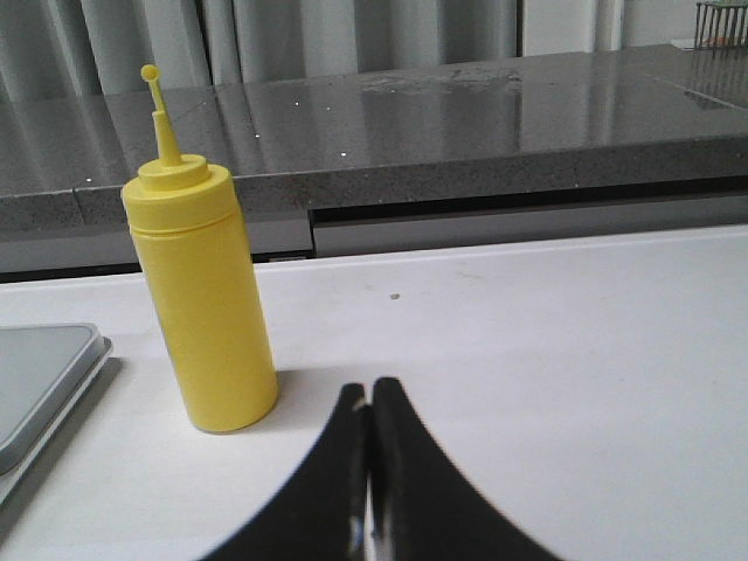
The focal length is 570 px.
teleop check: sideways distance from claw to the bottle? left: 3.9 inches
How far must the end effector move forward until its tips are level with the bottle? 7.8 inches
